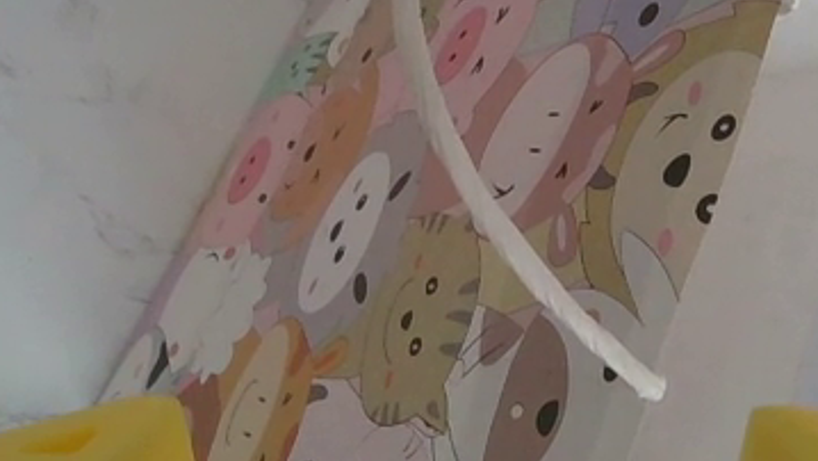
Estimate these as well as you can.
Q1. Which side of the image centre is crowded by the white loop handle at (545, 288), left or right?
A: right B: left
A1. A

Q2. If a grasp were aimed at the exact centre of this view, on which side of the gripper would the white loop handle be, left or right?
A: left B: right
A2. B

